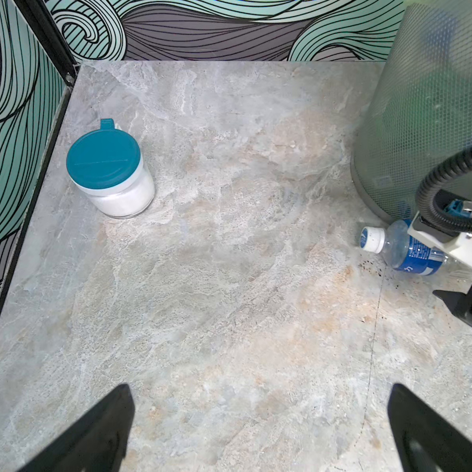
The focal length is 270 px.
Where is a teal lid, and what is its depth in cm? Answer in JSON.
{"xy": [105, 154], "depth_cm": 32.2}
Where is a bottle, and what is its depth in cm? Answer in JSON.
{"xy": [409, 256], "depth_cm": 31.4}
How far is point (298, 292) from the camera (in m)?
0.347
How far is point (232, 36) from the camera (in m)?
0.519
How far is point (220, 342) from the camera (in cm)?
31.9
